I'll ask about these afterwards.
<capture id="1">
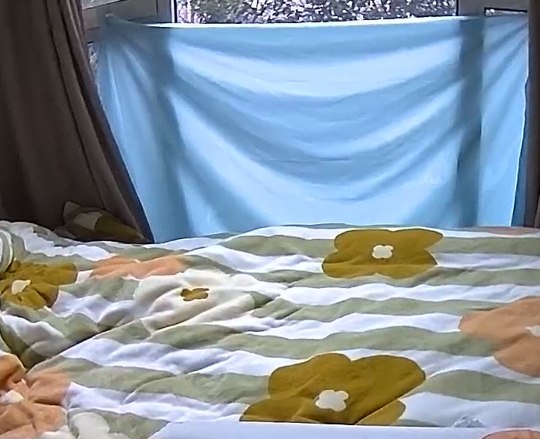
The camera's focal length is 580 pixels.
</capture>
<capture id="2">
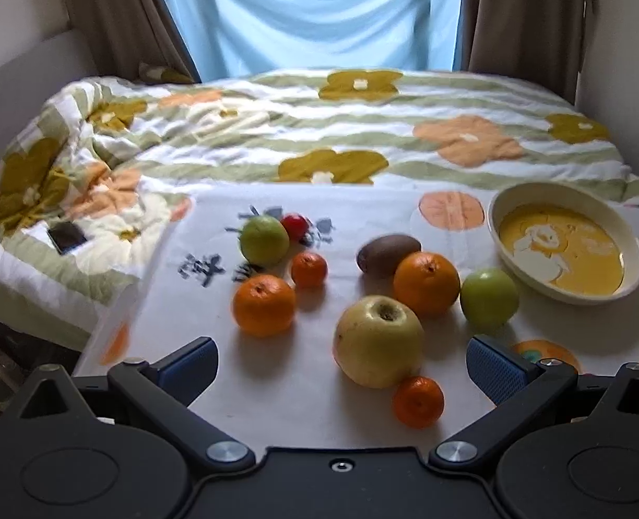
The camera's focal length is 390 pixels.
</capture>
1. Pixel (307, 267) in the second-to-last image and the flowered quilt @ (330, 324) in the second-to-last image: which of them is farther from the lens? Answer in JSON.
{"answer": "pixel (307, 267) in the second-to-last image"}
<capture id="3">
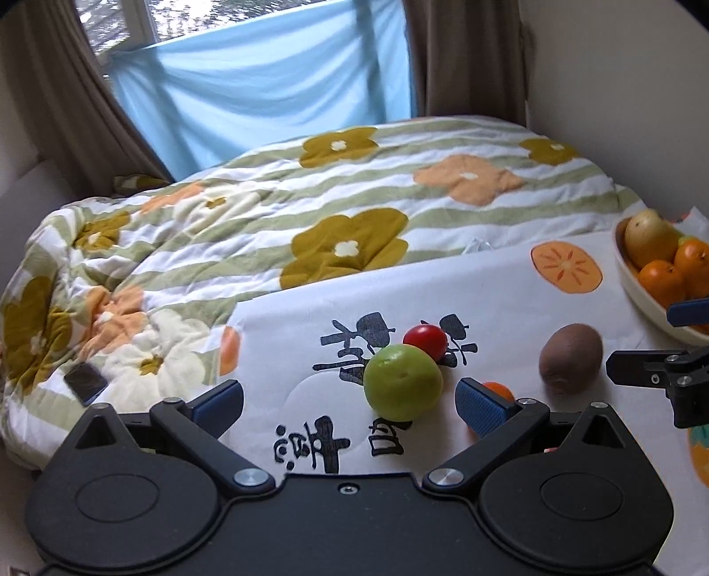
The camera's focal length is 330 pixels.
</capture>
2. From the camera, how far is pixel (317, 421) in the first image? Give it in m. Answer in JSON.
{"answer_m": 0.82}
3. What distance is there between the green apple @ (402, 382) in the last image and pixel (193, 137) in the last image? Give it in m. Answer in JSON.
{"answer_m": 1.53}
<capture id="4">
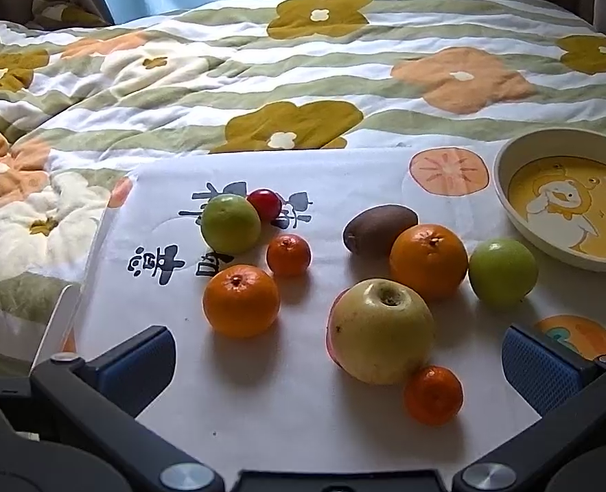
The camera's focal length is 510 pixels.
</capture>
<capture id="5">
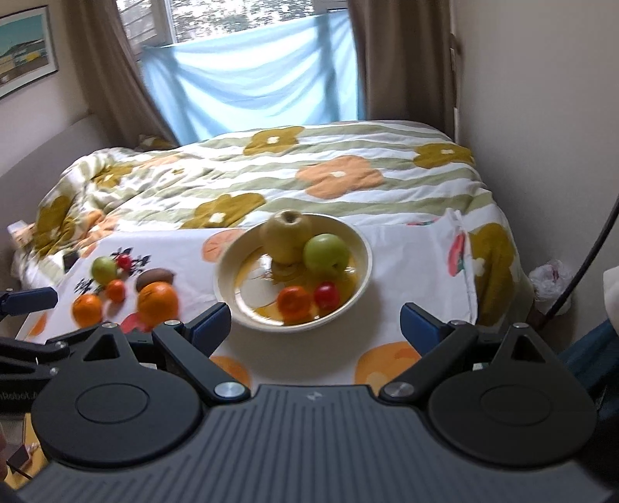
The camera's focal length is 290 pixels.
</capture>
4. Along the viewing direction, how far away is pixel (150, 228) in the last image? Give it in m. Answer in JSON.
{"answer_m": 0.90}
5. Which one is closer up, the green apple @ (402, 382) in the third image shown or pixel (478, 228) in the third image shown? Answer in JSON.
{"answer": "green apple @ (402, 382) in the third image shown"}
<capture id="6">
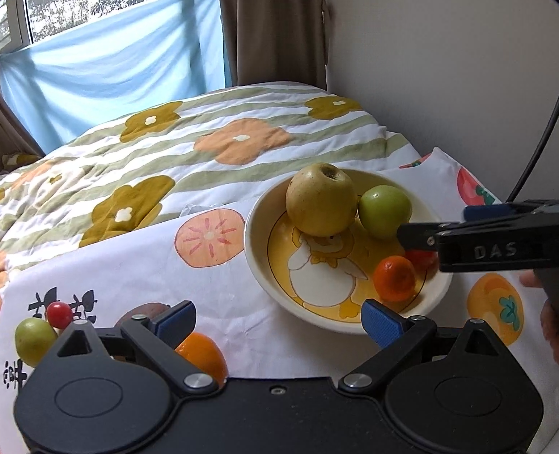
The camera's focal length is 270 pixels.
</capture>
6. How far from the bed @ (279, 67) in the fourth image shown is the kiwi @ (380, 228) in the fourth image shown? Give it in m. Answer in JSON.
{"answer_m": 0.79}
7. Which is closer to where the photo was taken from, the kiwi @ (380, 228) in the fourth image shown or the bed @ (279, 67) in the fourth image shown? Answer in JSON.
{"answer": "kiwi"}
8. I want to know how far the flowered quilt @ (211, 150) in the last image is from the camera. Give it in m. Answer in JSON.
{"answer_m": 0.75}
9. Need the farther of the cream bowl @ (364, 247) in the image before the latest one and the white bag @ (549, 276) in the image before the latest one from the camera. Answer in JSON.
{"answer": "white bag"}
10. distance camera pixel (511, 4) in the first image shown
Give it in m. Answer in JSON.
{"answer_m": 1.52}
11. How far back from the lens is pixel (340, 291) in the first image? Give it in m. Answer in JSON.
{"answer_m": 1.20}
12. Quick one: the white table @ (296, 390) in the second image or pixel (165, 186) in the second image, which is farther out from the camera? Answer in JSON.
{"answer": "pixel (165, 186) in the second image"}
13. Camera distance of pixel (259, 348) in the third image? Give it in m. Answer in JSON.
{"answer_m": 0.28}
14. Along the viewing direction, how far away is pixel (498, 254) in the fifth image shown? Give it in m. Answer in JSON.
{"answer_m": 0.56}
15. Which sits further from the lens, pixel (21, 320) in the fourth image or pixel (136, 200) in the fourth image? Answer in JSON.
{"answer": "pixel (21, 320) in the fourth image"}
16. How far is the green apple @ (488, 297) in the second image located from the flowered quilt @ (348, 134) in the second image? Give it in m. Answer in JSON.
{"answer_m": 0.76}
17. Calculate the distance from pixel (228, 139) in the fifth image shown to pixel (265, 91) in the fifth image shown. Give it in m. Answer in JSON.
{"answer_m": 0.42}
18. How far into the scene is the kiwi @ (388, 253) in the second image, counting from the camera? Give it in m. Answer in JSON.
{"answer_m": 0.37}
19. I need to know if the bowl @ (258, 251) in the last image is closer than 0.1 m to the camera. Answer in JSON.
{"answer": false}
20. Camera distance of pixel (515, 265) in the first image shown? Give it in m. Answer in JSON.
{"answer_m": 1.20}
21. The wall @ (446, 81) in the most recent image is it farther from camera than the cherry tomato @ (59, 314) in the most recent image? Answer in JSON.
{"answer": true}
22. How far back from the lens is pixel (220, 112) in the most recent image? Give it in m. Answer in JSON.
{"answer_m": 0.94}
